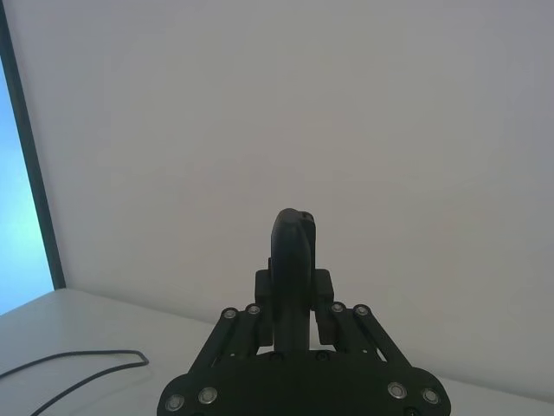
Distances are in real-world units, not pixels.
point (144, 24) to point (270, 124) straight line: 9.6 inches
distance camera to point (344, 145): 17.3 inches
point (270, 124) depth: 18.5 inches
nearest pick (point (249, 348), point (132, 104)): point (249, 348)
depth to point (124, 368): 18.5 inches
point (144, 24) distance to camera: 19.6 inches
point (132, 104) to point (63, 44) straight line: 6.4 inches
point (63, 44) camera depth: 22.0 inches
